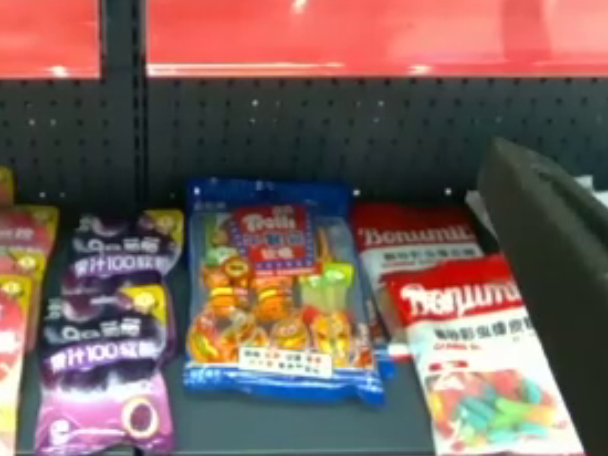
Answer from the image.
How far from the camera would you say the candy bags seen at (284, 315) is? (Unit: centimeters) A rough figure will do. I'd say 63 centimeters.
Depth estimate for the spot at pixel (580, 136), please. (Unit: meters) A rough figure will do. That's 0.80 meters.
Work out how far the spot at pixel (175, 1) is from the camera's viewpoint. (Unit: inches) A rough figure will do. 11 inches or so.
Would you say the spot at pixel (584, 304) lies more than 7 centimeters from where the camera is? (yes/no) yes
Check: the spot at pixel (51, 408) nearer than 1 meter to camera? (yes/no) yes
